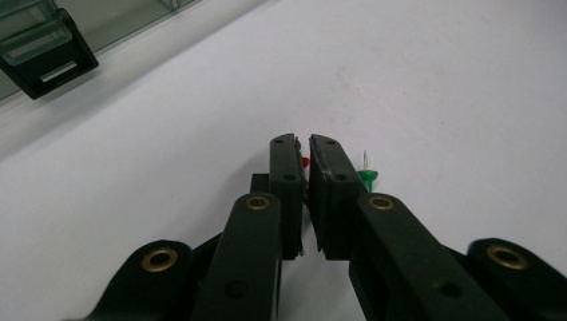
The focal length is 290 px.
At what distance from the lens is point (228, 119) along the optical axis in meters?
0.12

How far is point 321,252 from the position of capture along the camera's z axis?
0.328 ft

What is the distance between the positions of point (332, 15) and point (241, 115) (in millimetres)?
83

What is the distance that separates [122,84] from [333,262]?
4.19 inches

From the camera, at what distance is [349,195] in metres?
0.08

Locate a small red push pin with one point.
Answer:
(305, 162)

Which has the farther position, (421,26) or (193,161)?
(421,26)

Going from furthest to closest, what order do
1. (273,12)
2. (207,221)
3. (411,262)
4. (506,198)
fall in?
(273,12) → (506,198) → (207,221) → (411,262)

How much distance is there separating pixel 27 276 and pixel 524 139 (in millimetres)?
204

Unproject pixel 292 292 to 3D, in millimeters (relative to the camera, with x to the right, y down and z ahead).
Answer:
(3, 43, 93)

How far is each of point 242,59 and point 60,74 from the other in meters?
0.07

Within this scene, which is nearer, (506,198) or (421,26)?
(506,198)

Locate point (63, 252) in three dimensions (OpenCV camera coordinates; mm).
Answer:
(-67, 28, 88)

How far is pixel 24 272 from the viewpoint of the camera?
0.08m

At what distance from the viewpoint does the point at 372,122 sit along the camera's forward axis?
0.419 ft

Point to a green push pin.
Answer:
[367, 175]

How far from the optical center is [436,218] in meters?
0.11

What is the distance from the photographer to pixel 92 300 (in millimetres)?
84

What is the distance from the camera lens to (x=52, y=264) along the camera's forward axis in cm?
8.6
